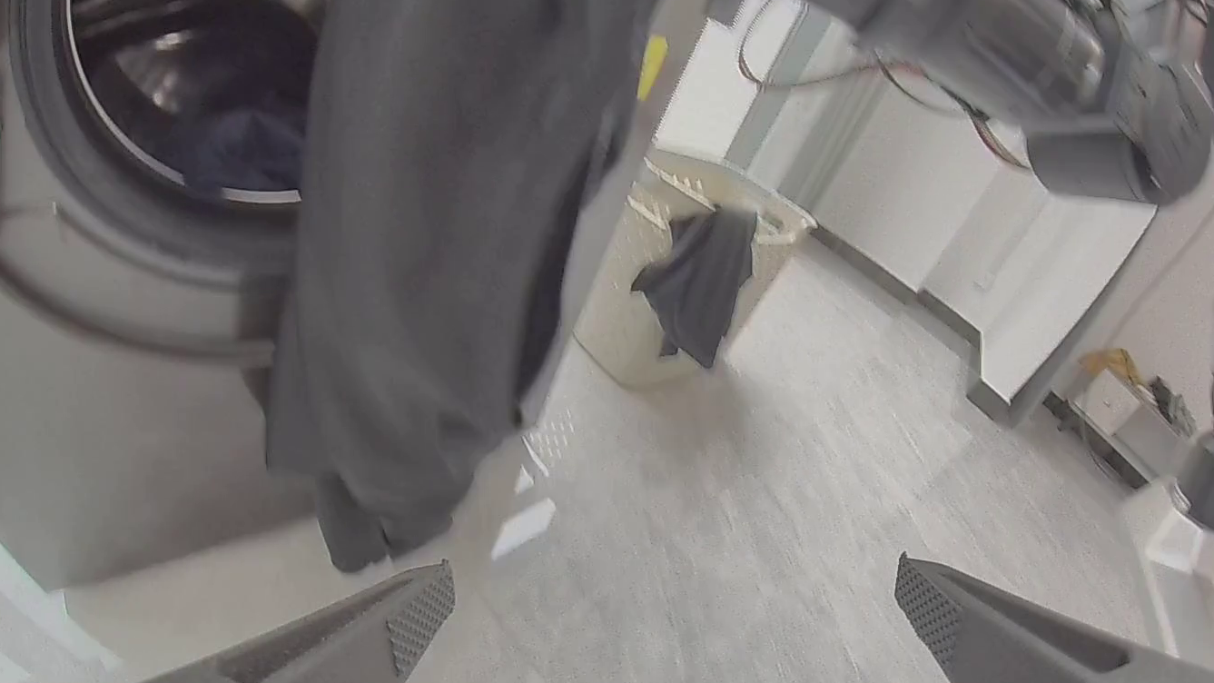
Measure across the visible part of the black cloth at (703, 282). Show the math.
Actual size: about 12.7 cm
Opposite edges: (653, 262), (737, 296)
Size in pixels = sqrt((737 - 653)^2 + (296 - 262)^2) = 91 px
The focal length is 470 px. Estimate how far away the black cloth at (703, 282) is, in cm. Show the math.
Distance from the camera = focal length * actual size / size in pixels = 470 * 12.7 / 91 = 65.6 cm
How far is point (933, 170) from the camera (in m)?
2.05
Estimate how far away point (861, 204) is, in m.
2.31
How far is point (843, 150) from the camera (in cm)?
216.1
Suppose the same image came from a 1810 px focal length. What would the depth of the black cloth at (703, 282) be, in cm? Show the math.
Distance from the camera = focal length * actual size / size in pixels = 1810 * 12.7 / 91 = 252.6 cm
